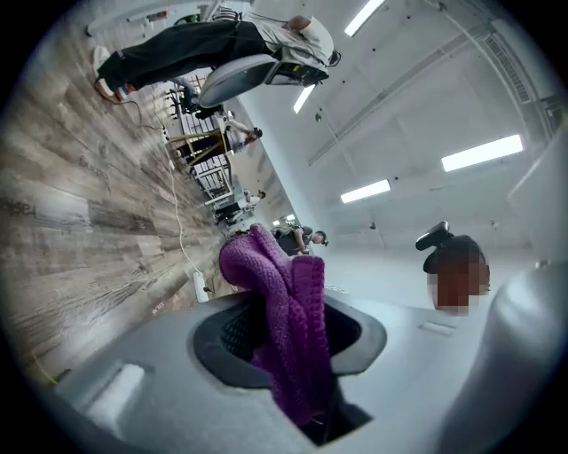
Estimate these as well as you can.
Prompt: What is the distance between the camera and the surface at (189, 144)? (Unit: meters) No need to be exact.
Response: 1.3 meters

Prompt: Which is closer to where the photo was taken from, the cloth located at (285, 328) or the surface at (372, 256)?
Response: the cloth located at (285, 328)

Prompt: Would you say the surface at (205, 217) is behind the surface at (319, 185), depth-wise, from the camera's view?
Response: no

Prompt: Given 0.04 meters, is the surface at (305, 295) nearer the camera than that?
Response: no

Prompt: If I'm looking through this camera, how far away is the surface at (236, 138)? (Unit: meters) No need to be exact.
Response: 1.9 meters

